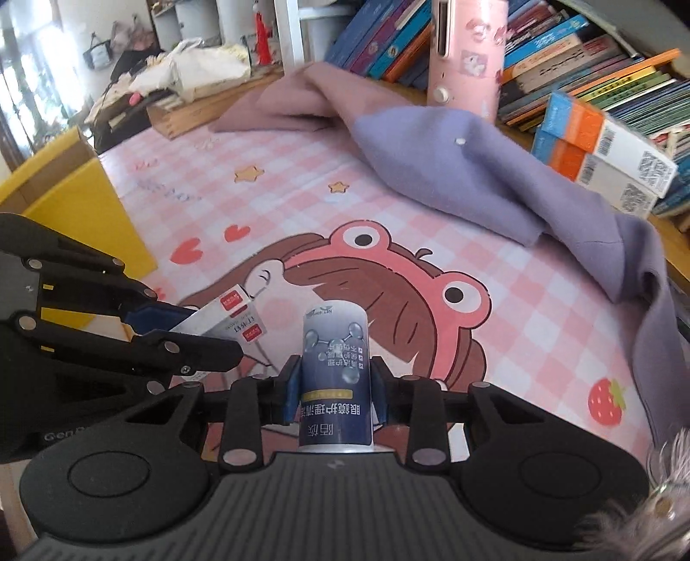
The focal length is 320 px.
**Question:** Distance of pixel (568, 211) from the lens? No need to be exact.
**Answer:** 20 cm.

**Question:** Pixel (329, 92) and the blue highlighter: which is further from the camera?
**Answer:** I can't tell, because I don't see any blue highlighter.

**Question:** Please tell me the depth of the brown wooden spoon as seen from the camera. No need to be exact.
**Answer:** No brown wooden spoon in view, so I can't say.

